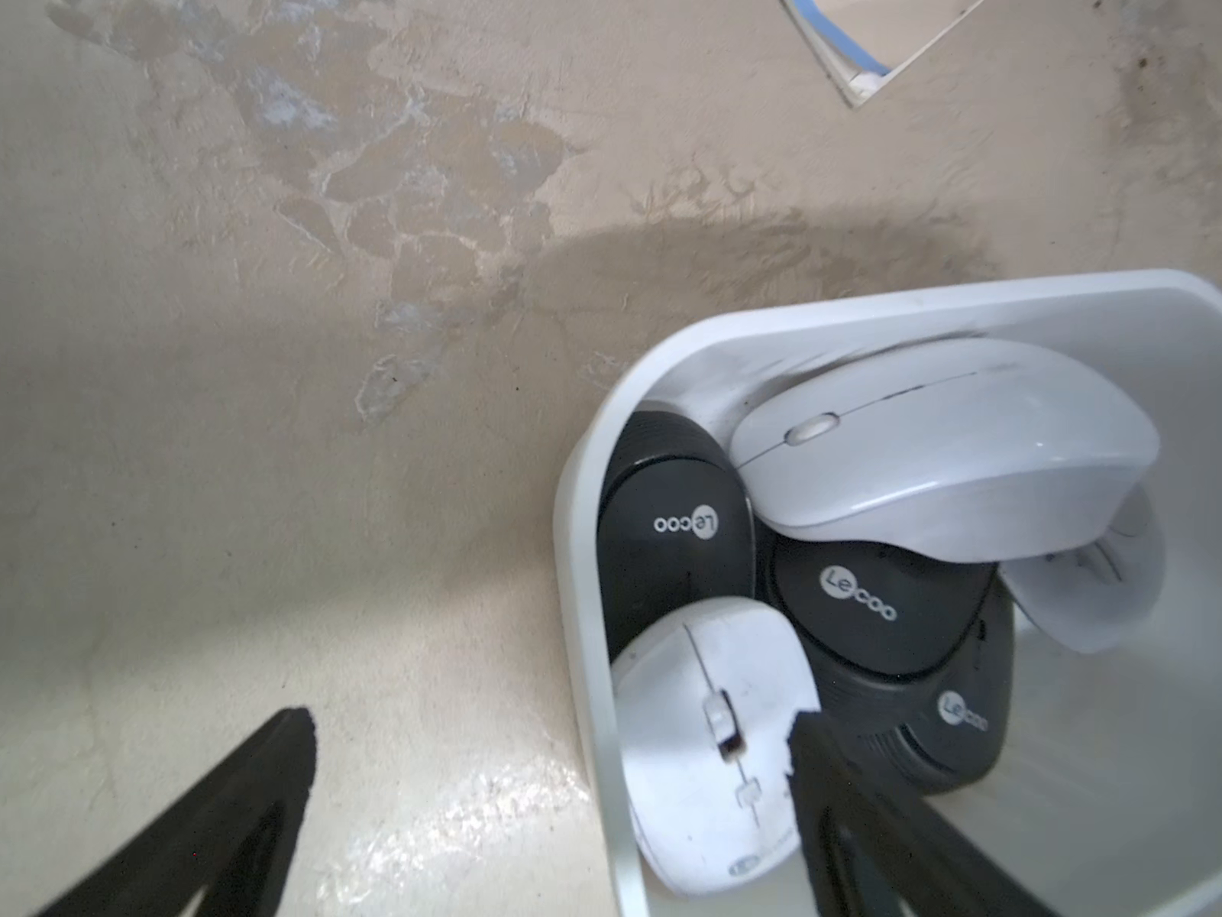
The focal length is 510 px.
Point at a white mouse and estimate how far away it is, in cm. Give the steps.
Position in the image: (965, 450)
Opposite edges: (944, 340), (944, 560)
Apparent size = 560 - 340 = 220 px
True size ≈ 5.8 cm
Distance = focal length × true size / apparent size = 510 × 5.8 / 220 = 13.4 cm
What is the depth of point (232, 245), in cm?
14.8
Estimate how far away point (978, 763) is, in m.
0.165
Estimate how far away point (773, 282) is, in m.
0.192
